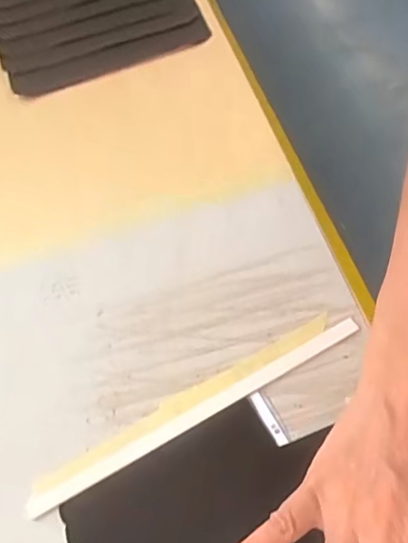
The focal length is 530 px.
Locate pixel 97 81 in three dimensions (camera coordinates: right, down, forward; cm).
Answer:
(-8.1, -14.8, 47.7)

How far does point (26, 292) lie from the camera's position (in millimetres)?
385

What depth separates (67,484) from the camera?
306 mm

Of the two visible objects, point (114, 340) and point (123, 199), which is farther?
point (123, 199)

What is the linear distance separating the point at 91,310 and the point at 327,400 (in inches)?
6.60

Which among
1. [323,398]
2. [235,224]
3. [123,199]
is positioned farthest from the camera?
[123,199]

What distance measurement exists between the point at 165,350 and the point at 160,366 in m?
0.01

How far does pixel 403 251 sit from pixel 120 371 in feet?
0.61

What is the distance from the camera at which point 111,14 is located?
512 mm

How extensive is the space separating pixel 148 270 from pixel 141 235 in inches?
1.28

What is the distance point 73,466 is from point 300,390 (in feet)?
0.46

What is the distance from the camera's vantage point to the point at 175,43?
0.49 metres

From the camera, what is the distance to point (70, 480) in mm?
307

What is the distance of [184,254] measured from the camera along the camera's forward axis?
14.93 inches

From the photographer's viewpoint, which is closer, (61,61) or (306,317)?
(306,317)

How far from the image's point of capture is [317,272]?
0.35 metres

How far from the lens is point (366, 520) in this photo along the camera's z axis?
0.721 feet

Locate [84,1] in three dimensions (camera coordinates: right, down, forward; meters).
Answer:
(-0.097, -0.226, 0.521)

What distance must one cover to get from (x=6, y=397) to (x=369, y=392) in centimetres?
22.5

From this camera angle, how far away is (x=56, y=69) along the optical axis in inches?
19.40

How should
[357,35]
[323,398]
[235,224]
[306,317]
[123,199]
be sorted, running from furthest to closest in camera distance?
[357,35]
[123,199]
[235,224]
[306,317]
[323,398]

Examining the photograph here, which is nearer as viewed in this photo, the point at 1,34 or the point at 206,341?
the point at 206,341

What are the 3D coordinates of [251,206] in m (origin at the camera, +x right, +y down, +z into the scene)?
(0.036, -0.043, 0.387)
